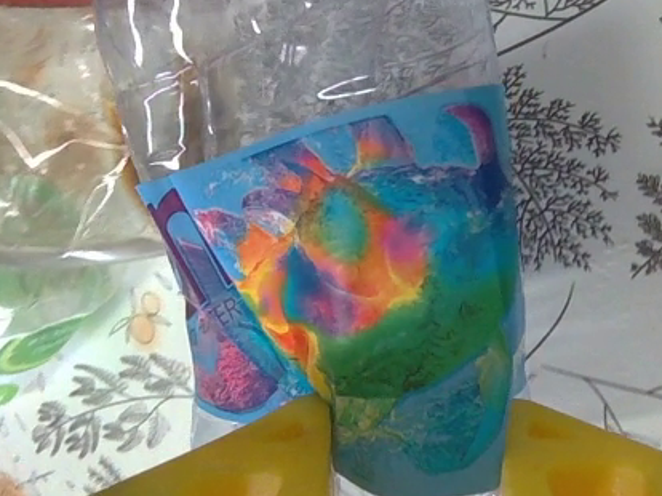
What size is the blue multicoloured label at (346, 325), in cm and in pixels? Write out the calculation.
Physical size ≈ 4.7 cm
Edge pixels: (319, 122), (369, 489)
Apparent size = √((369 - 319)² + (489 - 122)²) = 370 px
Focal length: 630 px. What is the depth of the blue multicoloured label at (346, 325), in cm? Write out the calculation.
Distance from the camera = focal length × physical size / apparent size = 630 × 4.7 / 370 = 8.0 cm
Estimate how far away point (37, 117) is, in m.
0.170
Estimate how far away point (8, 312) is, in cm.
17.9
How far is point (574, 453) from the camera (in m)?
0.073
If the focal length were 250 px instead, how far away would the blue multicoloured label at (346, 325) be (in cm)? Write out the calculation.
Distance from the camera = focal length × physical size / apparent size = 250 × 4.7 / 370 = 3.2 cm
